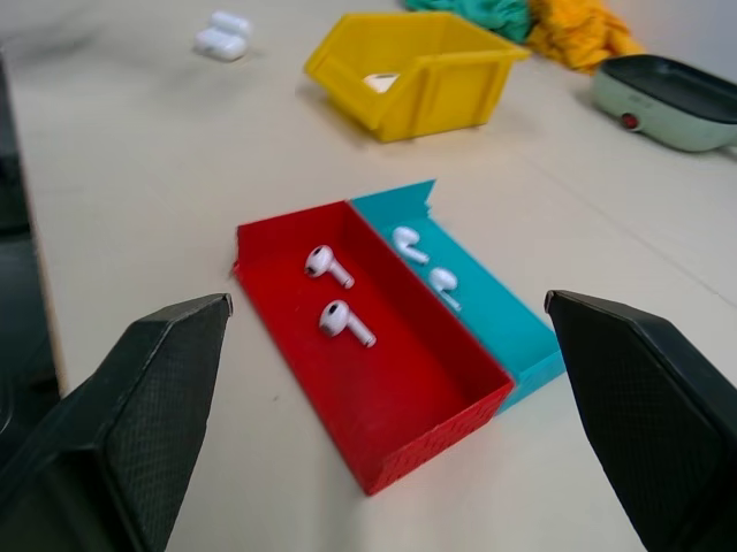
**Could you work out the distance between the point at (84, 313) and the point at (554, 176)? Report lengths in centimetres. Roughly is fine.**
Just about 41 cm.

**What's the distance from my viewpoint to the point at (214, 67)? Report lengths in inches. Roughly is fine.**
Roughly 20 in.

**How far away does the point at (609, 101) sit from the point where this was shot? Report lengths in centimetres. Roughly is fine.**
Close to 57 cm.

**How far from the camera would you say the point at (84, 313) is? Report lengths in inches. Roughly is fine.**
Roughly 9 in.

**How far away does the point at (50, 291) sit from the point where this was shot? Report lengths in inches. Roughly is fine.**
10 in or so.

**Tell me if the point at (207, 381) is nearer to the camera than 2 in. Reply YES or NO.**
NO.

